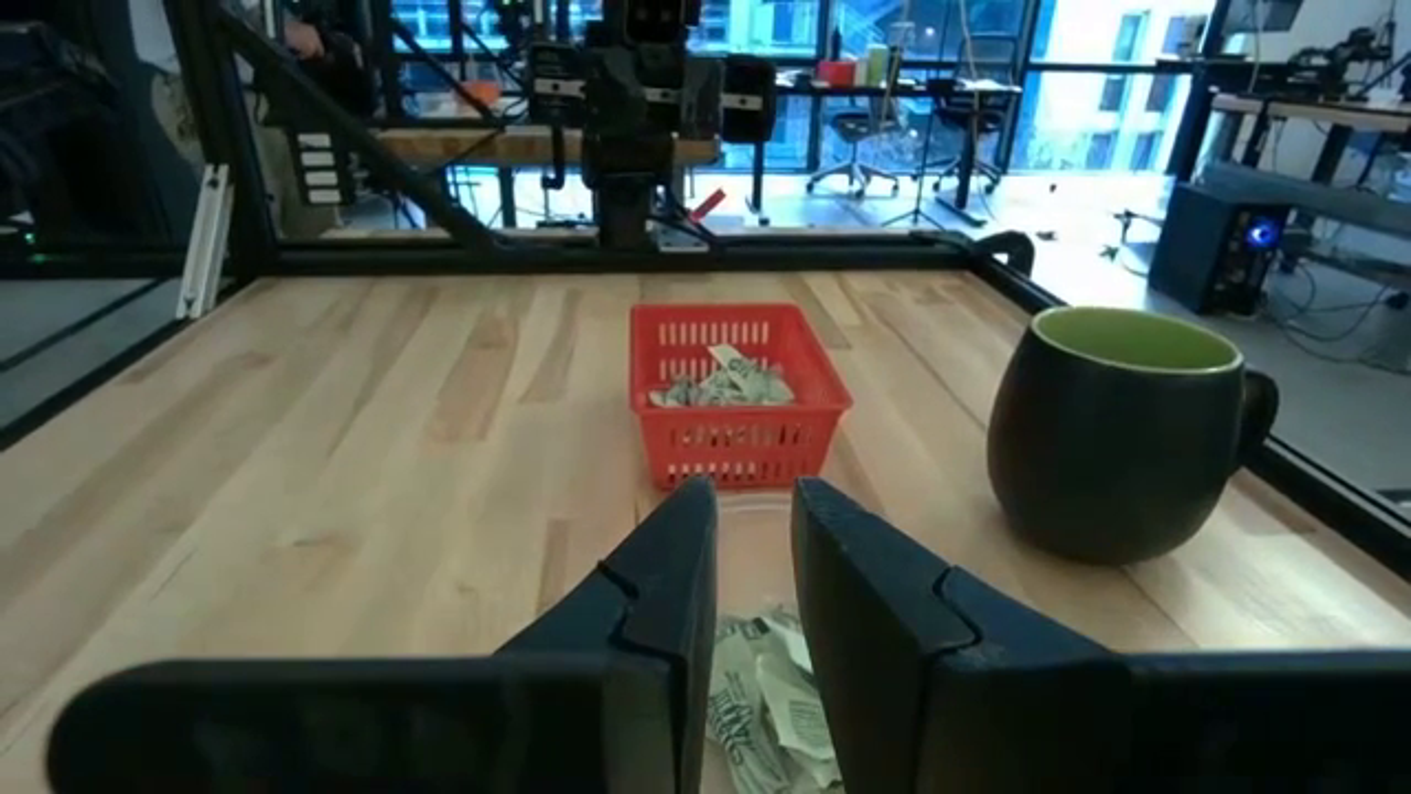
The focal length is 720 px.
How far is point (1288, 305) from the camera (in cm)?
313.8
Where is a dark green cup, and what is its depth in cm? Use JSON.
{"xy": [1134, 415], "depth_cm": 29.1}
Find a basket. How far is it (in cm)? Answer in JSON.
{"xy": [746, 444], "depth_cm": 37.4}
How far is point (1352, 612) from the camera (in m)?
0.315
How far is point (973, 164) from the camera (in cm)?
409.4
